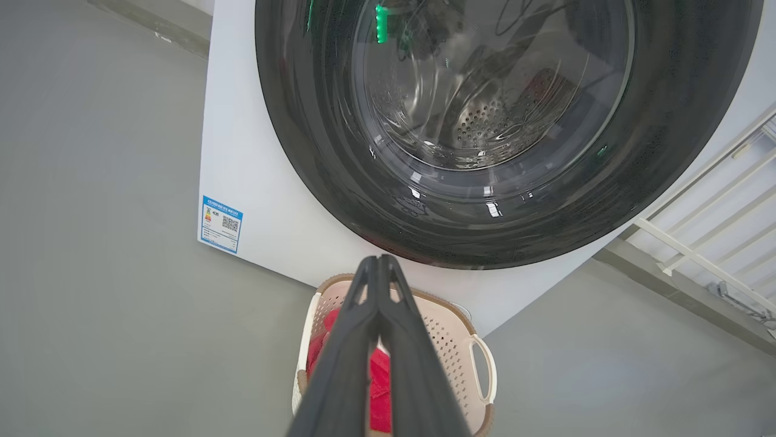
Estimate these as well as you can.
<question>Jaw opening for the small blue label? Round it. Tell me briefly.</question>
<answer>The small blue label: about 7 centimetres.</answer>
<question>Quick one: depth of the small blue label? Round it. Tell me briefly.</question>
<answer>That's 48 centimetres.</answer>
